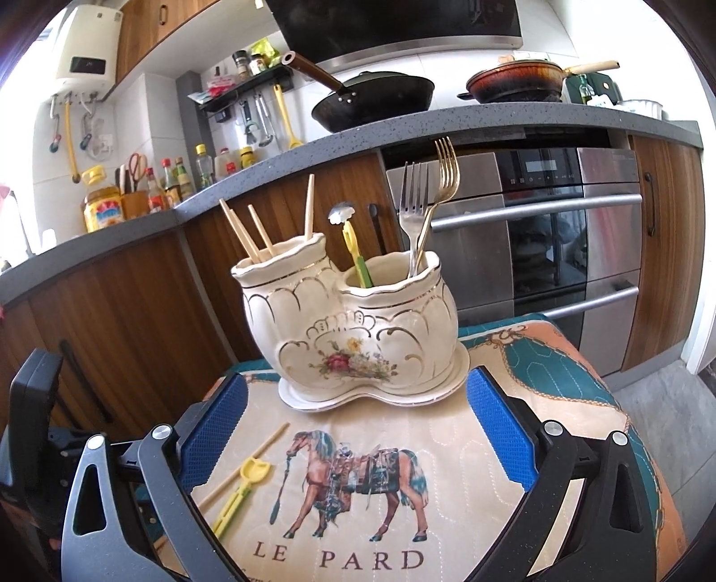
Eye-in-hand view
need distance point <149, 331> to the oven @ <560, 250>
A rough figure will do. Write numbers in words.
Eighty-two centimetres.
How far back from the lens is the white two-pot ceramic holder @ <349, 331>? A rough figure will do. Write numbers in words.
Twenty centimetres.
Depth reading at point <380, 457>? A rough figure will do. Write numbers in words.
Eighteen centimetres.
Range to the yellow-green utensil @ <356, 257>? A rough figure will do. Write numbers in words.
Twenty-three centimetres.
